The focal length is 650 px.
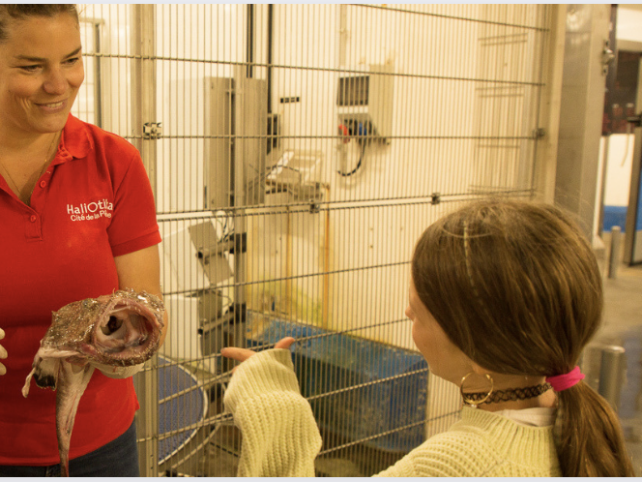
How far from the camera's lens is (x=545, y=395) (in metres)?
1.05

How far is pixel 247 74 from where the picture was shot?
7.48 feet

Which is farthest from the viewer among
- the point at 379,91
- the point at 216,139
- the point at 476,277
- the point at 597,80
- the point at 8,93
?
the point at 597,80

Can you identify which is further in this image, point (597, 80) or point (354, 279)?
point (597, 80)

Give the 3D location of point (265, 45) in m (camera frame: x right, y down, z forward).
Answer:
(-0.20, -0.72, 2.38)

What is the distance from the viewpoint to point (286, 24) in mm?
2448

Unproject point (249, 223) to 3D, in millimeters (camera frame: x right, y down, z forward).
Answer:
(-264, -66, 2401)

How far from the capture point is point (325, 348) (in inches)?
106

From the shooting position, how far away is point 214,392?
2.47 m

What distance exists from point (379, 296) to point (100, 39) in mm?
1524

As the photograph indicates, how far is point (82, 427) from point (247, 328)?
4.07 ft

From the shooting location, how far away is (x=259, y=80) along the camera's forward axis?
2306 mm

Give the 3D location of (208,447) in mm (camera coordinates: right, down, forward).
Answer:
(-416, 762, 2383)

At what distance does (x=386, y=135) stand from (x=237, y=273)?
86cm

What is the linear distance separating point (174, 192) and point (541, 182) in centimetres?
204

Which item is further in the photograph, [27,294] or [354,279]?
[354,279]

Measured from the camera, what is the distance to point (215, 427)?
237 centimetres

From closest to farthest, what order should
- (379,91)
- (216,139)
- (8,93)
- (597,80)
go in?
(8,93), (216,139), (379,91), (597,80)

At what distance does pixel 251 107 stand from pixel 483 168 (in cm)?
131

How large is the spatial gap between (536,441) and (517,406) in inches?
2.3

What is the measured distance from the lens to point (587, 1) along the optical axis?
3.14 metres

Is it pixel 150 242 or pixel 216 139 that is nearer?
pixel 150 242

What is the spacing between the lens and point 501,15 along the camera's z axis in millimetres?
3115
